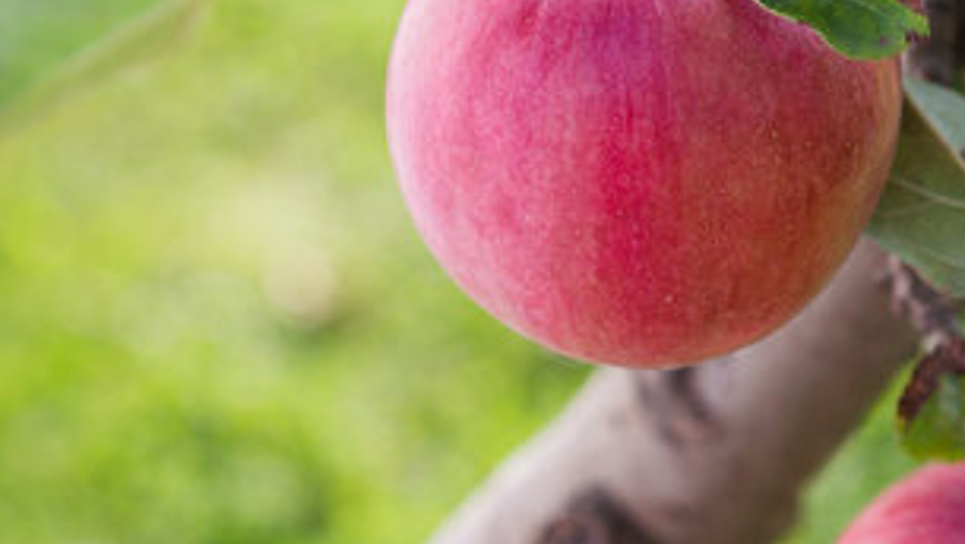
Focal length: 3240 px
Query: Estimate the camera's range to the red apple near 628,134. [cm]
Result: Close to 48.4 cm.
